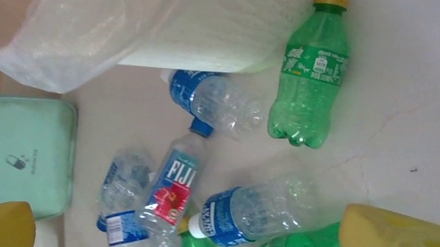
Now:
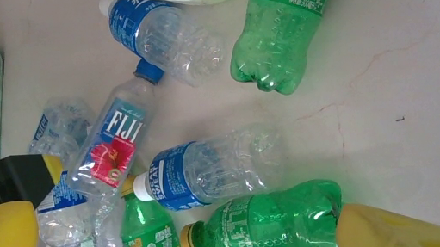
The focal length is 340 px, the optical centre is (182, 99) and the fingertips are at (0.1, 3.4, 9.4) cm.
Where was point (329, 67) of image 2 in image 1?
[350, 126]
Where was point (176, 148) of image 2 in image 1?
[224, 192]
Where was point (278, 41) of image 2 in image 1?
[304, 107]
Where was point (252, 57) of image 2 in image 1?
[284, 119]
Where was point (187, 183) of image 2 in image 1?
[234, 222]
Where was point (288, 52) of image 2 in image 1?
[313, 115]
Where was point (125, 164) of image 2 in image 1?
[182, 205]
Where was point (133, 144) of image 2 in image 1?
[189, 188]
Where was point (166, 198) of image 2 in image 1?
[217, 234]
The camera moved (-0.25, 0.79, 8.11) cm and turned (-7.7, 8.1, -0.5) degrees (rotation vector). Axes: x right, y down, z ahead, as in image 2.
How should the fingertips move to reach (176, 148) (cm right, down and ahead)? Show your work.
Same point in image 1: (224, 192)
Lens distortion: small
With the camera's turn undone = (224, 192) rotated by (7.7, -8.1, 0.5) degrees = (175, 144)
Parallax in y = 144 − 148 = -4 px, too small to triangulate
Depth ≈ 33.3 cm
Right of the camera = (x − centre x) × depth / focal length = (176 − 182) × 33.3 / 340 = -0.6 cm
Down from the camera = (y − centre y) × depth / focal length = (148 − 99) × 33.3 / 340 = 4.8 cm
From the fingertips = (right, down, depth) − fingertips = (-0.6, 4.8, 33.3) − (0.1, 3.4, 9.4) = (-0.7, 1.4, 23.9) cm
Between the fingers? no
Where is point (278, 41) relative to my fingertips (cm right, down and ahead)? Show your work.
Same point in image 1: (304, 107)
Lens distortion: small
With the camera's turn undone = (304, 107) rotated by (7.7, -8.1, 0.5) degrees = (253, 62)
Parallax in x = 253 − 278 = -25 px
Pixels from centre = 253 − 182 = 71 px
Depth = (focal length × move right − pixels from centre × move ahead) / parallax = (340 × (-0.25) − 71 × 8.11) / (-25) = (-85 − 575.81) / (-25) = -660.81 / (-25) = 26.4 cm
Right of the camera = (x − centre x) × depth / focal length = (278 − 182) × 26.4 / 340 = 7.5 cm
Down from the camera = (y − centre y) × depth / focal length = (41 − 99) × 26.4 / 340 = -4.5 cm
From the fingertips = (right, down, depth) − fingertips = (7.5, -4.5, 26.4) − (0.1, 3.4, 9.4) = (7.4, -7.9, 17.0) cm
Between the fingers? no
